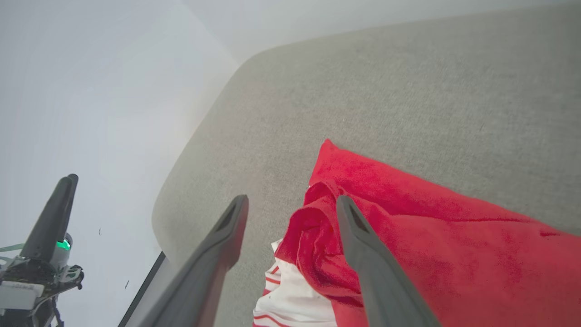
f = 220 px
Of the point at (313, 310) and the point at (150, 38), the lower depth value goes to the point at (313, 310).
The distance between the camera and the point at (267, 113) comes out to 38.9cm.
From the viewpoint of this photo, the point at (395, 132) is 23.3cm away.
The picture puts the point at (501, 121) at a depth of 18.6cm.
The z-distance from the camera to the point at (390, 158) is 22.2cm.
